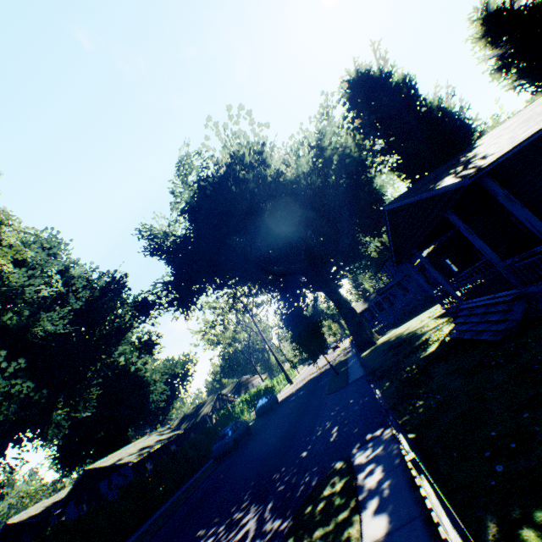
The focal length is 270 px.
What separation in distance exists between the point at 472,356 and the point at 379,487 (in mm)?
6287

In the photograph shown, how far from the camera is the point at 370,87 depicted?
22250 mm

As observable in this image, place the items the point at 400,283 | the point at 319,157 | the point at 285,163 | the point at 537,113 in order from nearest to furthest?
1. the point at 537,113
2. the point at 319,157
3. the point at 285,163
4. the point at 400,283

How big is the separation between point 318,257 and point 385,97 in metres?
16.0

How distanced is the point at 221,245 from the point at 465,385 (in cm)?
2297

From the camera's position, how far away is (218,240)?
3041cm

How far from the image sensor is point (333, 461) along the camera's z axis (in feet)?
26.7

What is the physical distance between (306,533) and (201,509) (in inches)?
350

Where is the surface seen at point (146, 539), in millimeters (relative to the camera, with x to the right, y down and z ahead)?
(-5740, 12317, 12453)

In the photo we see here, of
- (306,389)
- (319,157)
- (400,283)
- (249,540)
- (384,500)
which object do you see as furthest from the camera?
(400,283)

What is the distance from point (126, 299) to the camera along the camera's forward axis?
31.5 metres

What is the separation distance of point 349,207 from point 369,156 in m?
5.62

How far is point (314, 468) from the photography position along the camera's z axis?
8.46 metres

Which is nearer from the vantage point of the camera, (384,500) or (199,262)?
(384,500)

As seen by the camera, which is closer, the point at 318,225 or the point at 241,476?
the point at 241,476

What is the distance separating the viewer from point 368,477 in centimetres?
608

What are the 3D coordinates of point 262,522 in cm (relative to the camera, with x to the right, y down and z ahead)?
(-24, 683, 737)

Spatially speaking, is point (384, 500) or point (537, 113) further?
point (537, 113)

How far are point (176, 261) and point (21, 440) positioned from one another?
20.0m

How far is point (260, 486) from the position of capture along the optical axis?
10.0 meters

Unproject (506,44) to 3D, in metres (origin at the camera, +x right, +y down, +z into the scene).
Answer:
(17.63, -16.99, 20.33)

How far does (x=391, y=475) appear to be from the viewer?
221 inches

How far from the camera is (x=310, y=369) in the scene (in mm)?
58125
